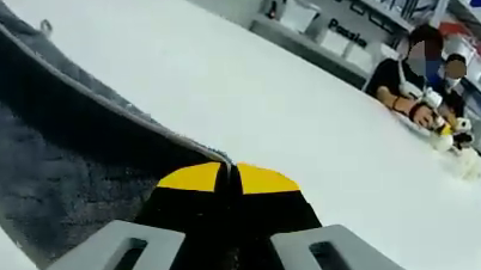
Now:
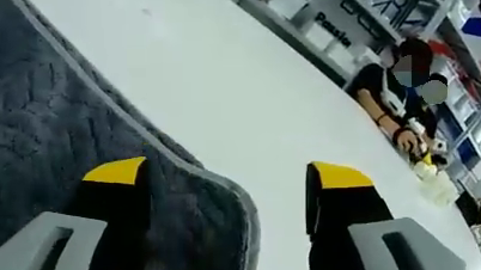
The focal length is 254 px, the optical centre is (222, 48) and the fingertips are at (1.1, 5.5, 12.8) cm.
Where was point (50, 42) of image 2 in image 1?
[93, 91]
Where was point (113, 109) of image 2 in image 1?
[161, 133]
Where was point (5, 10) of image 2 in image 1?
[51, 75]
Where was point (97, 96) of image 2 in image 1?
[144, 125]
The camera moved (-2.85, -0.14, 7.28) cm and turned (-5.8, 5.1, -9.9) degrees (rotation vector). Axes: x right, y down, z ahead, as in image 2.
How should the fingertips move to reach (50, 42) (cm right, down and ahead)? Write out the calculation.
Match in image 1: (93, 91)
Lens distortion: too large to triangulate
Depth ~ 17.6 cm
Right of the camera ~ -14.2 cm
Down from the camera ~ -0.5 cm
Offset = (right, down, depth) - fingertips = (-14.2, -0.5, 17.6) - (1.1, 5.5, 12.8) = (-15.3, -6.0, 4.8) cm
Would closing now pinch that exact spot? no
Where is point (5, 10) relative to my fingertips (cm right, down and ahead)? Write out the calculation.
Match in image 1: (51, 75)
Lens distortion: too large to triangulate
Depth ~ 16.0 cm
Right of the camera ~ -19.1 cm
Down from the camera ~ -3.4 cm
Offset = (right, down, depth) - fingertips = (-19.1, -3.4, 16.0) - (1.1, 5.5, 12.8) = (-20.2, -8.9, 3.2) cm
Would closing now pinch that exact spot? no
